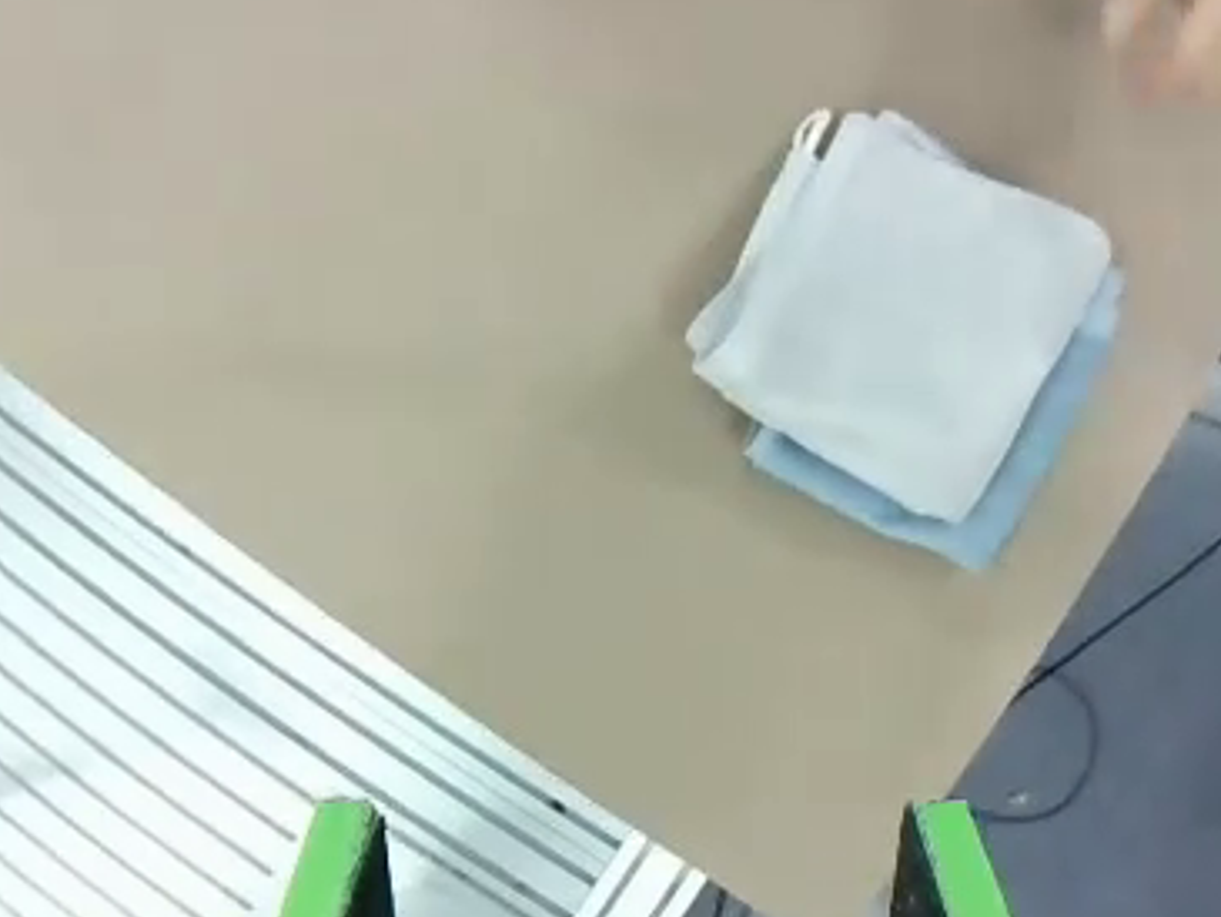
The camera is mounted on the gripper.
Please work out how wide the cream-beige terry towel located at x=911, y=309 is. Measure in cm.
Roughly 17.7 cm.

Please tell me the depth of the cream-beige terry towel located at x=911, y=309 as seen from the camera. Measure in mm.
Roughly 642 mm.

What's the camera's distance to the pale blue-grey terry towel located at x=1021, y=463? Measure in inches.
Roughly 24.7 in.

